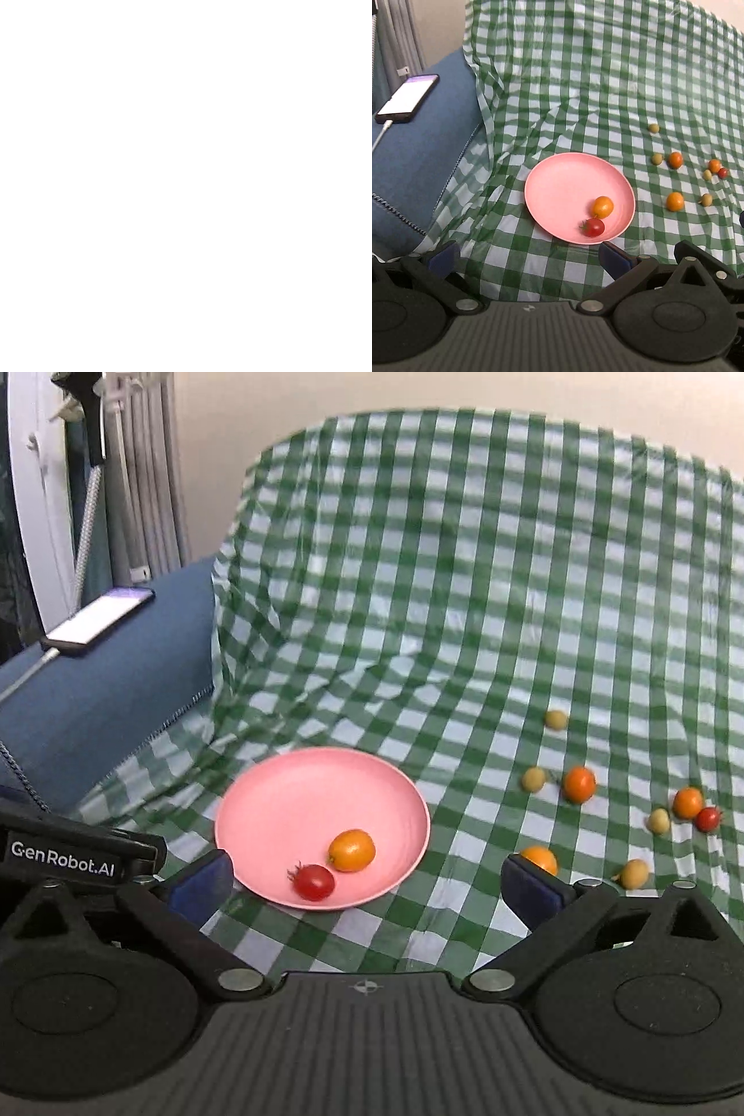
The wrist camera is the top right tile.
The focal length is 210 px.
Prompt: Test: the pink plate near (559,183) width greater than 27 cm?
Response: No.

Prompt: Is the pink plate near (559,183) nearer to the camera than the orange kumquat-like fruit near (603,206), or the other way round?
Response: Should be the orange kumquat-like fruit.

